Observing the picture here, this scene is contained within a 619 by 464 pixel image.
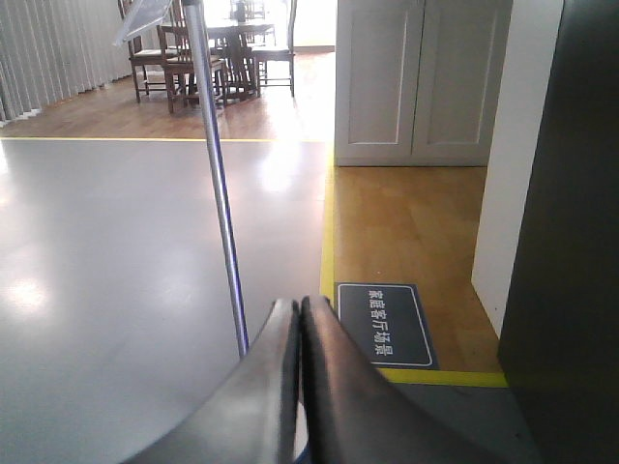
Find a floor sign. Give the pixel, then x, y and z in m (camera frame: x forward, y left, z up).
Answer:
(387, 324), at (1.560, -0.297, -0.361)

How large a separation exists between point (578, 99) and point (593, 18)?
0.15 metres

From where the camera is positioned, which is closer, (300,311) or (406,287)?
(300,311)

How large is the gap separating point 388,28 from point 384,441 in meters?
2.85

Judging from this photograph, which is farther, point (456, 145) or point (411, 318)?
point (456, 145)

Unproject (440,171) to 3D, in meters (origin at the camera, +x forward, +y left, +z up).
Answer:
(2.856, -0.862, 0.252)

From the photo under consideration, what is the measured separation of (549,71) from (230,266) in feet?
2.84

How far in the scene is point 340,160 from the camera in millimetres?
2997

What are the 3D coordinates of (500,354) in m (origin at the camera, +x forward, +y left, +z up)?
(1.367, -0.580, -0.400)

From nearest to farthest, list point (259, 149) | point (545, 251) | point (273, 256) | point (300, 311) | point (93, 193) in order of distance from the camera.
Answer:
point (300, 311) < point (545, 251) < point (273, 256) < point (93, 193) < point (259, 149)

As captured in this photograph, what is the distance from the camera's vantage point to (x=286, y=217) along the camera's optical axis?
2.33 metres

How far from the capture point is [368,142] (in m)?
2.94

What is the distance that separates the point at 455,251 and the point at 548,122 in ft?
3.25

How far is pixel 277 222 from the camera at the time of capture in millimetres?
2277

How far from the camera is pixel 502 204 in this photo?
1.47m

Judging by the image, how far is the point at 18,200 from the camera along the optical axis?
2639mm

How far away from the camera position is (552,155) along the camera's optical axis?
105.1 cm

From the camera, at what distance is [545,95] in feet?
3.85
